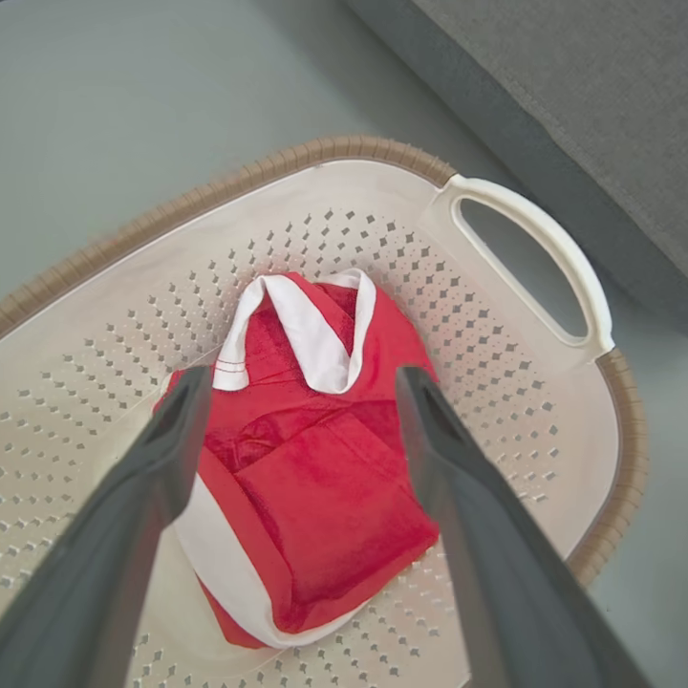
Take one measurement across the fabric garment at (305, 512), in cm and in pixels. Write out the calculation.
Physical size ≈ 21.8 cm
Edge pixels: (300, 276), (308, 642)
Size in pixels = √((308 - 300)² + (642 - 276)²) = 366 px
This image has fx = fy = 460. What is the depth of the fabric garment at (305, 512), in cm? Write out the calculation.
Distance from the camera = focal length × physical size / size in pixels = 460 × 21.8 / 366 = 27.4 cm
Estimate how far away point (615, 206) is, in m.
0.305
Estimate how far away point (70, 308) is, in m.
0.210
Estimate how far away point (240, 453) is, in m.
0.290
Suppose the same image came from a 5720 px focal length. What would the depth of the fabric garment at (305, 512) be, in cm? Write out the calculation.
Distance from the camera = focal length × physical size / size in pixels = 5720 × 21.8 / 366 = 340.7 cm
